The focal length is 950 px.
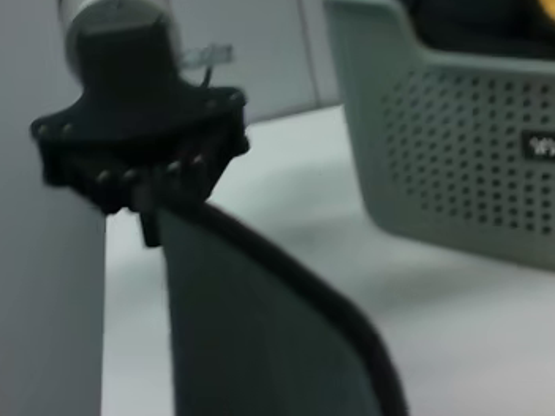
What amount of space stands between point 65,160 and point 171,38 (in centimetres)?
9.2

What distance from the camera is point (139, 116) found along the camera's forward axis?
1.611ft

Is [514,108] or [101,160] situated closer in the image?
[101,160]

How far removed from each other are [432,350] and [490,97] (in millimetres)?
158

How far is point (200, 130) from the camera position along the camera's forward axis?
0.489 metres

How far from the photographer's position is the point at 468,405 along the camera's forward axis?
1.825ft

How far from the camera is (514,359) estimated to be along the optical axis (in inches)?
22.88

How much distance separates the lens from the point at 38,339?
0.976 meters

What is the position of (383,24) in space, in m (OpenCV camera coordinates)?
(0.063, -0.110, 0.582)

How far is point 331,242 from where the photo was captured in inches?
27.85

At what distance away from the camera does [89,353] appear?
99.7 centimetres

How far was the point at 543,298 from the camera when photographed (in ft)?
2.042

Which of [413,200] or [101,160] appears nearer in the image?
[101,160]

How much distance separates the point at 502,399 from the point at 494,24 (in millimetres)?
231

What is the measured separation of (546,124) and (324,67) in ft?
1.063

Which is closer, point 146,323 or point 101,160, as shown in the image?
point 101,160

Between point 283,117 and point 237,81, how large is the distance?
0.054 metres

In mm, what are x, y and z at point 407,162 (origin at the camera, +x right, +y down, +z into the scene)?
(86, -30, 641)

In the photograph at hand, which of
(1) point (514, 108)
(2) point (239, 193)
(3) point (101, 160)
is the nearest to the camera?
(3) point (101, 160)

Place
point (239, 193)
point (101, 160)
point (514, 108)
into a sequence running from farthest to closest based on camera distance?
point (239, 193) > point (514, 108) > point (101, 160)

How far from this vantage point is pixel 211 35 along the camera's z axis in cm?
83.3

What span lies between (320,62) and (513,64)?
324mm

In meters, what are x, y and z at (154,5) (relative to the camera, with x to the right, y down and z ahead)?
(-0.067, -0.110, 0.519)
